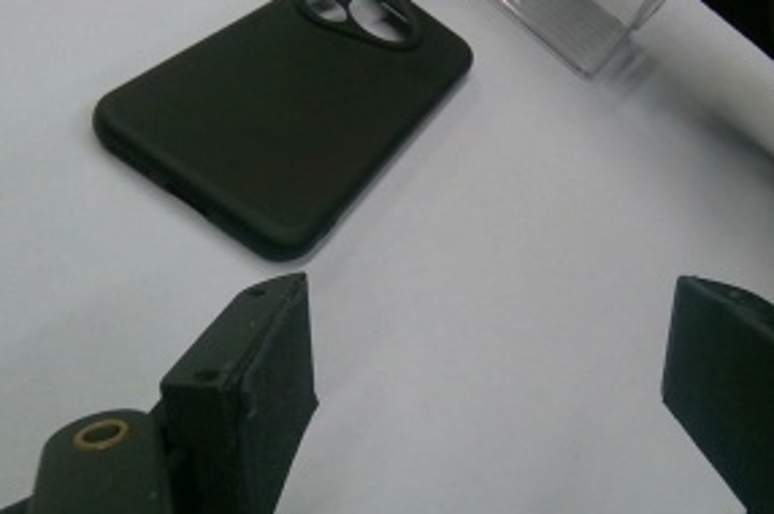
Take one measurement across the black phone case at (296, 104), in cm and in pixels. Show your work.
Actual size ~ 7.7 cm
Opposite edges: (214, 32), (375, 173)
Size in the image = sqrt((375 - 214)**2 + (173 - 32)**2) = 214 px
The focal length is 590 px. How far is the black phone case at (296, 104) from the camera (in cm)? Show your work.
Distance from the camera = focal length * actual size / size in the image = 590 * 7.7 / 214 = 21.2 cm
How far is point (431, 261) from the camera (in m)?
0.214
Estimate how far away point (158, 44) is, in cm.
21.0
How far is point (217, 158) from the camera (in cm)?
18.4
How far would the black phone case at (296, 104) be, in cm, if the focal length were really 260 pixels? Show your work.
Distance from the camera = focal length * actual size / size in the image = 260 * 7.7 / 214 = 9.4 cm
